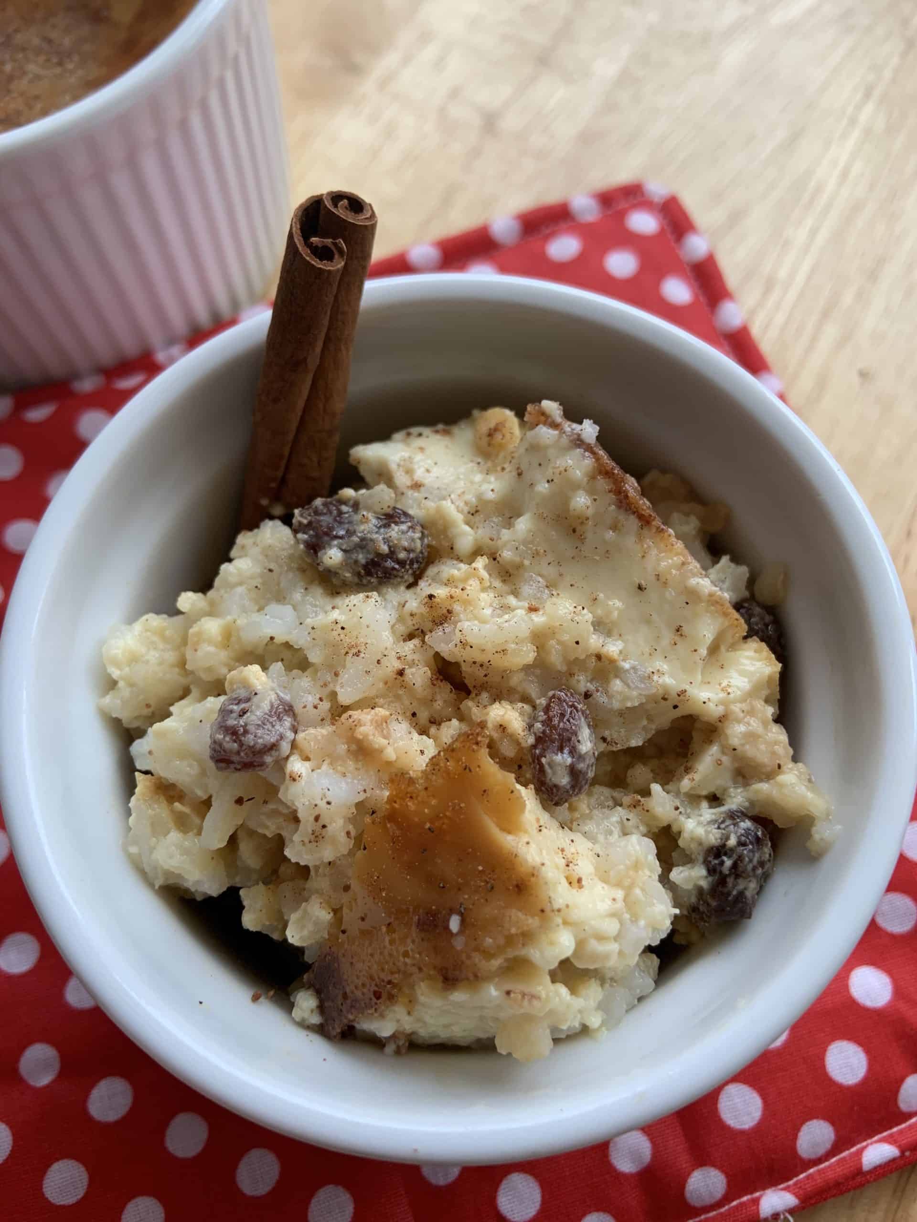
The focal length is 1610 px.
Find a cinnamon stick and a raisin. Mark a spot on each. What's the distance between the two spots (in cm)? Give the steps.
Cinnamon stick: at (290, 354), depth ≈ 18.4 cm
Raisin: at (361, 542), depth ≈ 18.1 cm
Difference in the image plane ≈ 2.3 cm
Depth difference = 18.4 − 18.1 = 0.3 cm
Straight-line distance = √(difference in the image plane² + depth difference²) = √(2.3² + 0.3²) = 2.3 cm
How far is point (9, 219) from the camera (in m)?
0.198
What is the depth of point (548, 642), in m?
0.175
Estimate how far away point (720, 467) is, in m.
0.193
